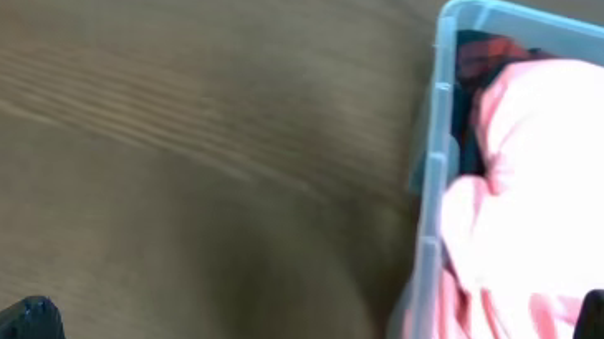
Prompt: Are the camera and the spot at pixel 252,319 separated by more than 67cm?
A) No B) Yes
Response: A

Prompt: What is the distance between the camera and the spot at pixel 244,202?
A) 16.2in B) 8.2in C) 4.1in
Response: A

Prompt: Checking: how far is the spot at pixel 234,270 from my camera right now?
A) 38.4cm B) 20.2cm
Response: A

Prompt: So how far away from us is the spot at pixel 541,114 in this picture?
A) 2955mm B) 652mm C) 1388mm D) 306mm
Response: D

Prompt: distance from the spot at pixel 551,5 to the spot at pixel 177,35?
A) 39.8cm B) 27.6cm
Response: A

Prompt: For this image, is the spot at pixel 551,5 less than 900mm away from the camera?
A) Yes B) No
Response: A

